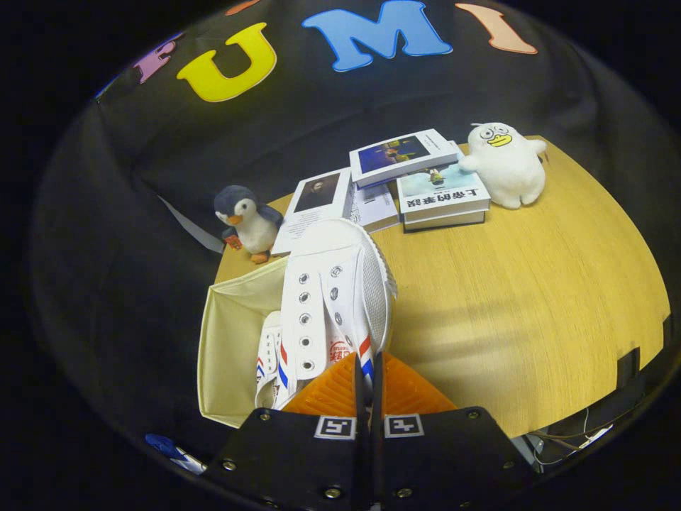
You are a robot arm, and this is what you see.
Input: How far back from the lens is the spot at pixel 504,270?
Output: I'd say 12.6 inches.
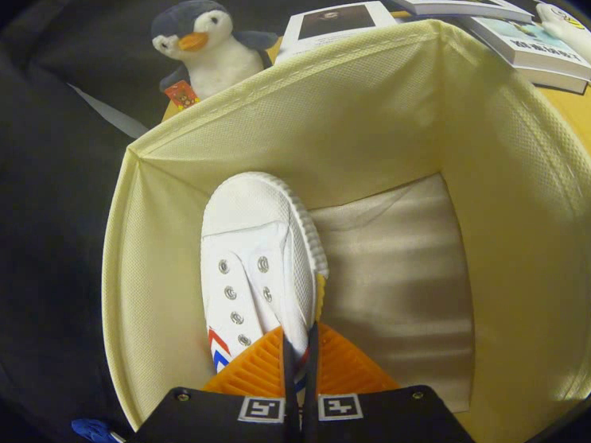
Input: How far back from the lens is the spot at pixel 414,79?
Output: I'd say 3.8 inches.
